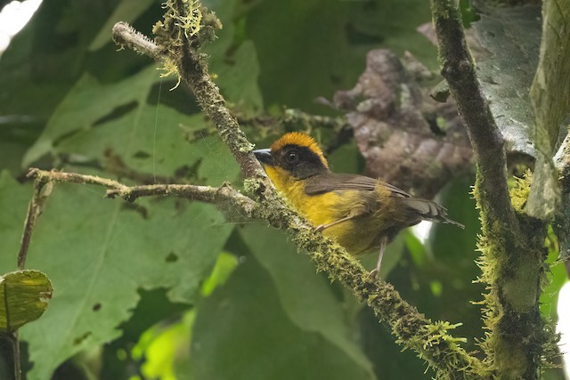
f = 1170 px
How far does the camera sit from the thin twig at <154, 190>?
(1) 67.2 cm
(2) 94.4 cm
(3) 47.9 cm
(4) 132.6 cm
1
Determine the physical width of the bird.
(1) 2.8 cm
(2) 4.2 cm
2
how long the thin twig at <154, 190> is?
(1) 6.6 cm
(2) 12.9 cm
2
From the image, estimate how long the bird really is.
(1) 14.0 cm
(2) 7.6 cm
1
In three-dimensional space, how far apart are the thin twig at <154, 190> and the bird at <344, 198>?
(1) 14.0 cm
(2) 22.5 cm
1
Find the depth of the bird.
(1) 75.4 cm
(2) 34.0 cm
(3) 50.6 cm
1
